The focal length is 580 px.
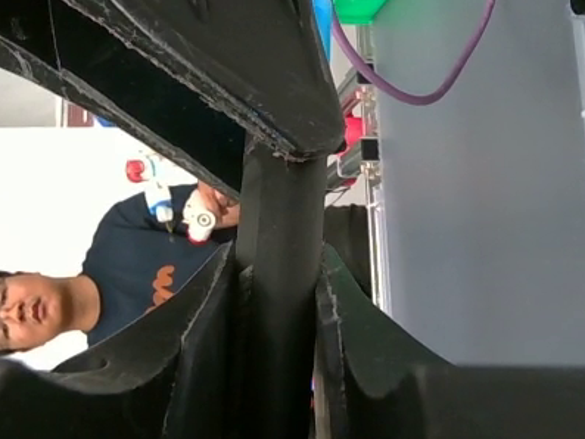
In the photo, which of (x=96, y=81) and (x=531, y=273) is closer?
(x=96, y=81)

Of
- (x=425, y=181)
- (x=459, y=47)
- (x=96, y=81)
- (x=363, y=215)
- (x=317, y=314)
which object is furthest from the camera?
(x=363, y=215)

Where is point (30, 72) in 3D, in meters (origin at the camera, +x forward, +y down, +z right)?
(0.135, -0.035, -0.062)

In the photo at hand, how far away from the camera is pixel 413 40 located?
0.658 metres

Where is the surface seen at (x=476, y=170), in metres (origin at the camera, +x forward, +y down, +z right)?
(0.526, -0.046, 0.169)

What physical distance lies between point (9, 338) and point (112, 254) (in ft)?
0.829

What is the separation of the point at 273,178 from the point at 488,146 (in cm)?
42.9

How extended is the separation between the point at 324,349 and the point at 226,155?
71 mm

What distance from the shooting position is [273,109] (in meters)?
0.109

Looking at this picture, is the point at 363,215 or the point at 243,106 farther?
the point at 363,215

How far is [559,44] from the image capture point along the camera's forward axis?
0.396 m

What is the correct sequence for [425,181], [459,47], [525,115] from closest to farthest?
[525,115]
[459,47]
[425,181]

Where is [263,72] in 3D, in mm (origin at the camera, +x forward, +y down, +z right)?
(109, -28, -6)

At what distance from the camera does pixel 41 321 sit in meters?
1.161

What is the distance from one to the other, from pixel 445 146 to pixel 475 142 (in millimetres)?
63

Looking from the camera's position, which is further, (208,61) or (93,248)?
(93,248)

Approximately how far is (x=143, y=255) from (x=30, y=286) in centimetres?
22.9

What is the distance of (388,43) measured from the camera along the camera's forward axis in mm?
744

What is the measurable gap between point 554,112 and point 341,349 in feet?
1.264

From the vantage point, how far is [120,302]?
4.015ft

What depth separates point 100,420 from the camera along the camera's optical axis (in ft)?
0.152

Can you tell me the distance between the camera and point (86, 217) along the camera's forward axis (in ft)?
7.288

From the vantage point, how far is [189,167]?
0.139 m
